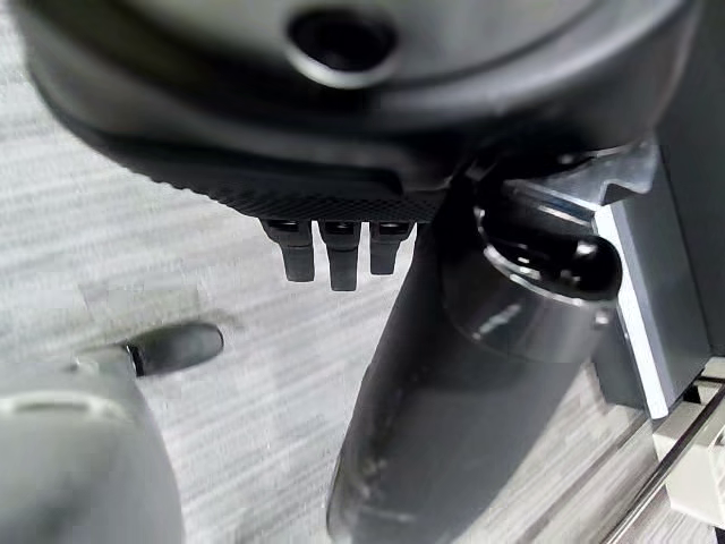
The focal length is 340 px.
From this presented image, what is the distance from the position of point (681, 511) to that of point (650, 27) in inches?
63.06

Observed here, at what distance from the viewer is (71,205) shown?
1.608 feet

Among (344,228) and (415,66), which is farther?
(344,228)

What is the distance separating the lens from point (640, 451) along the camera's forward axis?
1.035 m

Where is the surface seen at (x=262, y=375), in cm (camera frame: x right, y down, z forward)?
(-19.7, 15.3, 58.8)

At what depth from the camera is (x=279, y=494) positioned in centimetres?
59.5

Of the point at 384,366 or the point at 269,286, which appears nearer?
the point at 384,366

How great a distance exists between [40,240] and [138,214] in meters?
0.124

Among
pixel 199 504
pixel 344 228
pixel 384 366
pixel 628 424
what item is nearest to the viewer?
pixel 384 366

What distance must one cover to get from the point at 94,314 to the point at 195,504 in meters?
0.327

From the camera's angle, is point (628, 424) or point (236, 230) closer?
point (236, 230)

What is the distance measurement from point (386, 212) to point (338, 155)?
2.4cm

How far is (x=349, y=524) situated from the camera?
90 millimetres

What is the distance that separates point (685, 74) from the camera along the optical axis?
74.7 centimetres

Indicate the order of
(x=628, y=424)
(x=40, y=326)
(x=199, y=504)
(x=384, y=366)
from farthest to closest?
(x=628, y=424) → (x=199, y=504) → (x=40, y=326) → (x=384, y=366)

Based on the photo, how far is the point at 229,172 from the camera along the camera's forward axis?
67 millimetres

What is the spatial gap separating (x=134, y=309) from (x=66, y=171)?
0.706 feet

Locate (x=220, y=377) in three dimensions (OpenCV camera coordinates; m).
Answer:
(-0.255, 0.149, 0.560)

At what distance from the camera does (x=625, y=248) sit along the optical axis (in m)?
0.760

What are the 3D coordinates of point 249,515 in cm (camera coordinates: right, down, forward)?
(-21.3, 37.9, 57.4)

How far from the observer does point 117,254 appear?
50.8 centimetres

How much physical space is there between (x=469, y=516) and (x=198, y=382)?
1.855 feet

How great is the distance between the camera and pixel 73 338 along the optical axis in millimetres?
482
